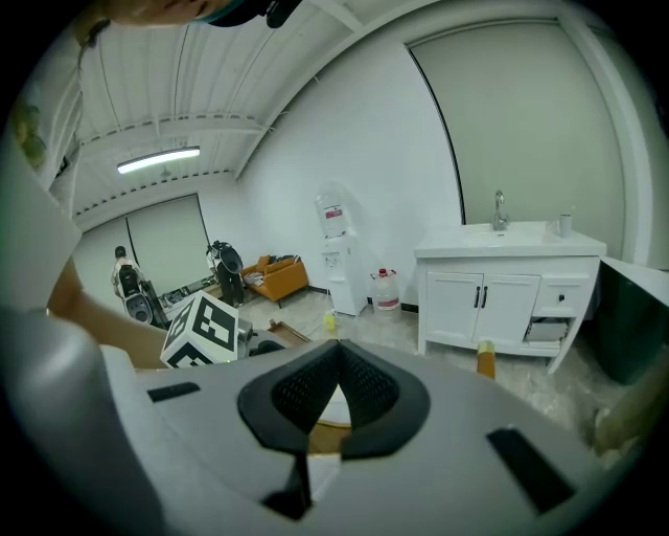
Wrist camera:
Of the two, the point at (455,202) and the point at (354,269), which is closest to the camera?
The point at (455,202)
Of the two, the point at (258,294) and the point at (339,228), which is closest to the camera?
The point at (339,228)
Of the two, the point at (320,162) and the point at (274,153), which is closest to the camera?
The point at (320,162)
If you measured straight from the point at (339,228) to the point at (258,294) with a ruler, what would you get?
8.0 feet
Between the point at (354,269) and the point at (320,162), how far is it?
4.1 feet
